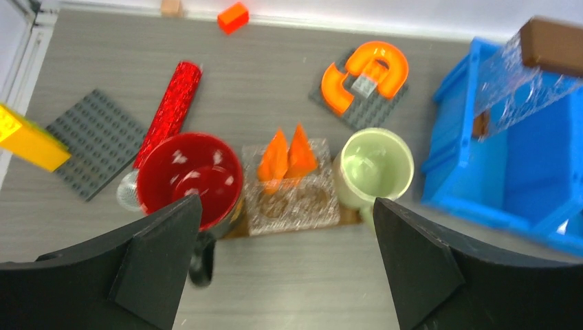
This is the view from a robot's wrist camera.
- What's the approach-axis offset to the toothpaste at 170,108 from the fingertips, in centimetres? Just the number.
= 25.9
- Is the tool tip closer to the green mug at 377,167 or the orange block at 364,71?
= green mug
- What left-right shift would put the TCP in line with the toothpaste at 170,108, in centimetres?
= left by 17.2
